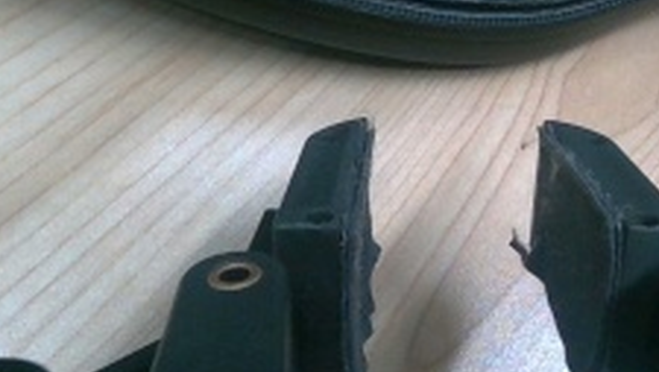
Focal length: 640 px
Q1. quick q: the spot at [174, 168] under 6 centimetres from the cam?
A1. No

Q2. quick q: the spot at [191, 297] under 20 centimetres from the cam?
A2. Yes

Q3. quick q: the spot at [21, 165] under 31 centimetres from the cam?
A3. Yes

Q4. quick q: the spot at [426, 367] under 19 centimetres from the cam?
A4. Yes

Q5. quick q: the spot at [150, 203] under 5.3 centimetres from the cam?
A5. No

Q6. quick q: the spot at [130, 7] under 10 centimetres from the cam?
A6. No

